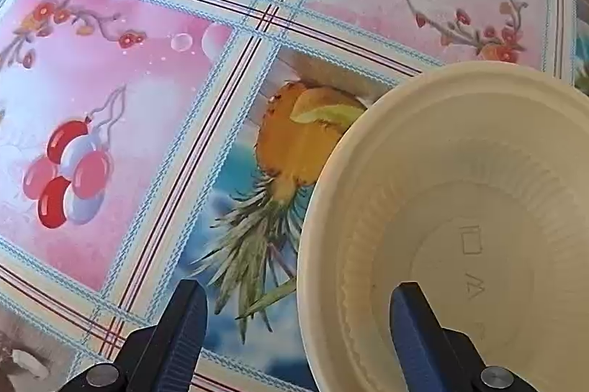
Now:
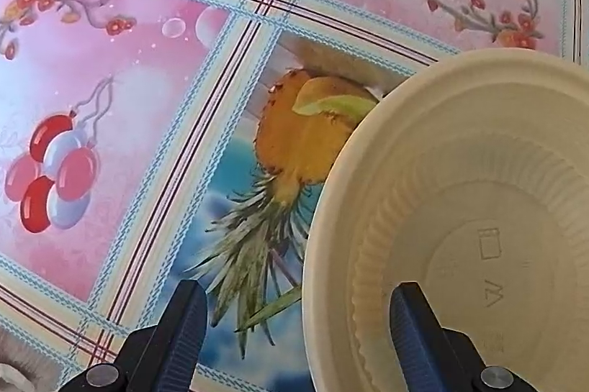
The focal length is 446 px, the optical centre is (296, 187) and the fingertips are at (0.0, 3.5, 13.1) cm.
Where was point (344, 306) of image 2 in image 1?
[335, 295]
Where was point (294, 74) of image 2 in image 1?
[292, 85]
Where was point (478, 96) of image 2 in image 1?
[460, 105]
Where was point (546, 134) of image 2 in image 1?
[525, 141]
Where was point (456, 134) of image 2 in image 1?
[438, 139]
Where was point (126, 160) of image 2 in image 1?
[137, 162]
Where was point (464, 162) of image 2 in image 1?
[447, 165]
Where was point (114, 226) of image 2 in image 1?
[127, 222]
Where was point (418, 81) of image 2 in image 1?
[403, 91]
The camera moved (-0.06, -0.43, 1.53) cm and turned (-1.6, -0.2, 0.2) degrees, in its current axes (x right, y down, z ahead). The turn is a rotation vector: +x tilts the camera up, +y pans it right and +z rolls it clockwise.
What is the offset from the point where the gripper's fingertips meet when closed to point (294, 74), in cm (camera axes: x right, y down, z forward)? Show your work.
Same point in image 1: (292, 85)
Lens distortion: small
Without the rotation = (292, 85) rotated by (1.6, 0.2, -0.2) degrees = (293, 72)
Disparity in y = 72 − 74 = -2 px, too small to triangulate
Depth ≈ 16.3 cm
Right of the camera = (x − centre x) × depth ÷ focal length = (294 − 296) × 16.3 ÷ 446 = -0.1 cm
Down from the camera = (y − centre y) × depth ÷ focal length = (74 − 187) × 16.3 ÷ 446 = -4.1 cm
Offset = (right, down, depth) − fingertips = (-0.1, -4.1, 16.3) − (0.0, 3.5, 13.1) = (-0.1, -7.6, 3.2) cm
Would closing now pinch that exact spot? no
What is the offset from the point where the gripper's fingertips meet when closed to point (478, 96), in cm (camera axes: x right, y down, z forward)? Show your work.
Same point in image 1: (460, 105)
Lens distortion: too large to triangulate
Depth ≈ 12.1 cm
Right of the camera ≈ 5.3 cm
Down from the camera ≈ -2.7 cm
Offset = (right, down, depth) − fingertips = (5.3, -2.7, 12.1) − (0.0, 3.5, 13.1) = (5.3, -6.2, -1.0) cm
Would closing now pinch that exact spot? no
